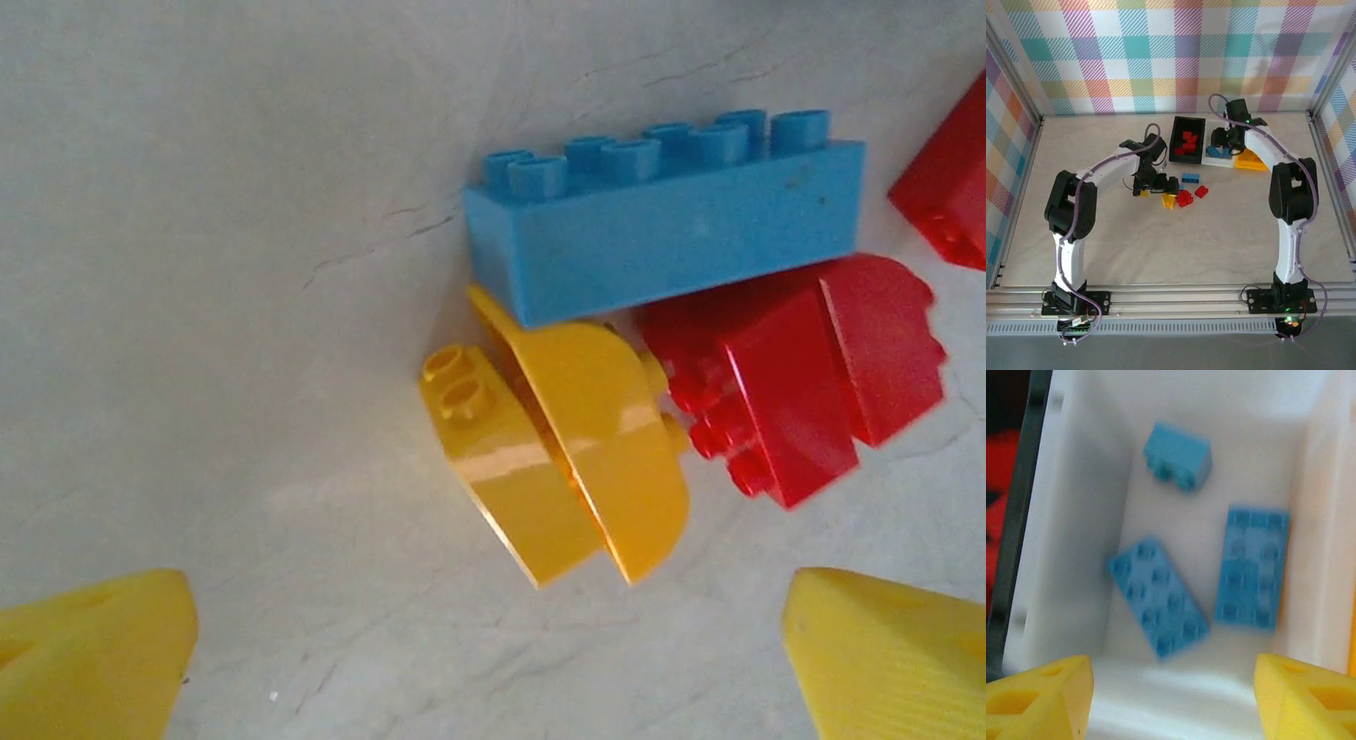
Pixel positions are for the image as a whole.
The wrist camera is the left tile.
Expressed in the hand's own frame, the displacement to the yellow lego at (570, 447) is one centimetre to the right, one centimetre up and two centimetres forward.
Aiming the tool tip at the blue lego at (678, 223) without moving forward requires three centimetres to the right and five centimetres up.
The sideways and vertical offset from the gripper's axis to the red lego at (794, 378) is six centimetres to the right and two centimetres up.
